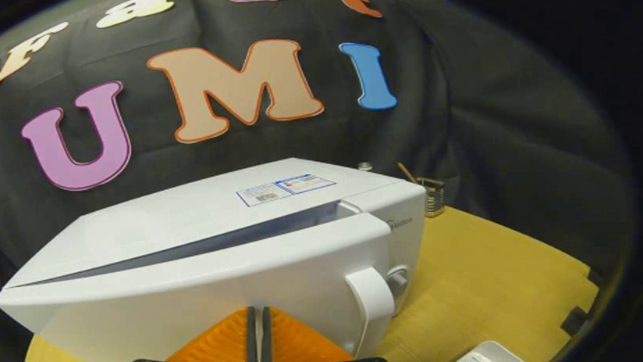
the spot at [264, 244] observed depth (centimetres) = 13.3
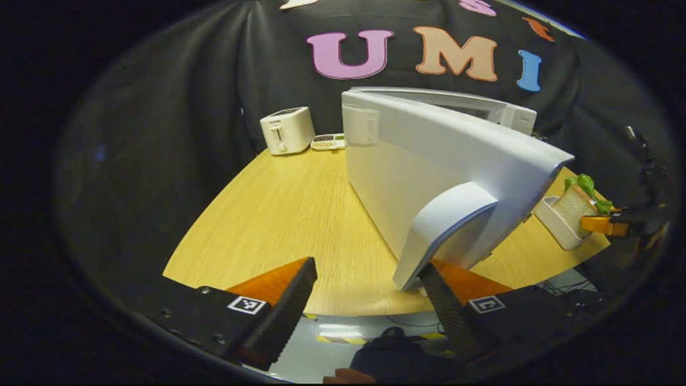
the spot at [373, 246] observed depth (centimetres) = 28.9
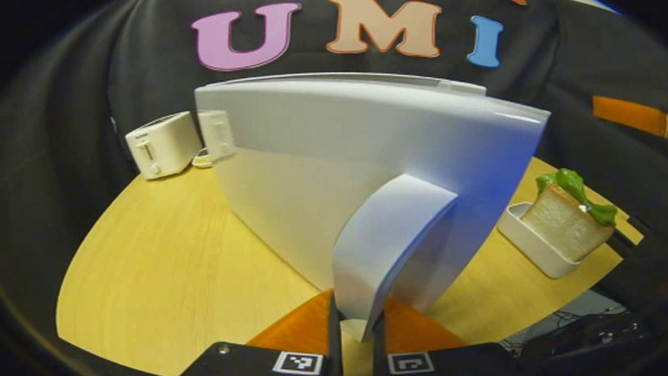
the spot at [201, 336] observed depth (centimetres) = 18.1
